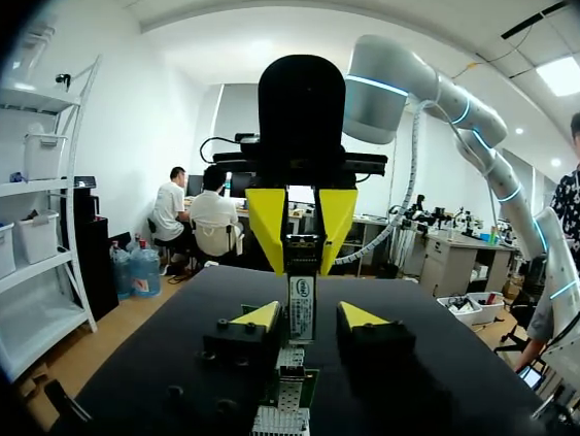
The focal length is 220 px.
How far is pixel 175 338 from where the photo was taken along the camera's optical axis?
29.4 cm

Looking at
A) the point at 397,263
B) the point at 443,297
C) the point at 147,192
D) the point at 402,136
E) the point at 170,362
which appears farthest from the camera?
the point at 402,136

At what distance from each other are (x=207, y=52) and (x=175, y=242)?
2.281 m

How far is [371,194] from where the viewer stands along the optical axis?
9.277 feet

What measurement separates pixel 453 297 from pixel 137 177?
3.482 m

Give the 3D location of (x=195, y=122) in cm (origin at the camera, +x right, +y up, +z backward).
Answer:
(-151.4, 149.6, -294.5)

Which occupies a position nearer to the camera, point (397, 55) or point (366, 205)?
point (397, 55)

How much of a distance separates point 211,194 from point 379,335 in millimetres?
2023

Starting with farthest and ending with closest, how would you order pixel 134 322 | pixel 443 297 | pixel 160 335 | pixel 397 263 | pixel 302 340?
pixel 397 263, pixel 443 297, pixel 134 322, pixel 160 335, pixel 302 340

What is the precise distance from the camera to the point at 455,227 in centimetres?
234.6

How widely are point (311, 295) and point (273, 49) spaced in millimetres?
2709

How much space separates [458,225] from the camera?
7.597ft

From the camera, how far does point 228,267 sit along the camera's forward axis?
2.129 ft

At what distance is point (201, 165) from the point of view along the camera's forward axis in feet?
9.986

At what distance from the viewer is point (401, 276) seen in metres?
2.413

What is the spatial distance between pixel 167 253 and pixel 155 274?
0.695 meters

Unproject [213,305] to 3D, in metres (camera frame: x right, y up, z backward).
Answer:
(-0.170, -0.189, -0.426)

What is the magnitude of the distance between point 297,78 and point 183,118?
3.238 metres

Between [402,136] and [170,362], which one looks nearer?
[170,362]

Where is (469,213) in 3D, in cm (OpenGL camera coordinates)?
(241.1, 7.1, -219.9)

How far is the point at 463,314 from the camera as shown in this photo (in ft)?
3.992

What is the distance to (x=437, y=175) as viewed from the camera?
265.4cm

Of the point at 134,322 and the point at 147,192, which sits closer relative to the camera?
the point at 134,322
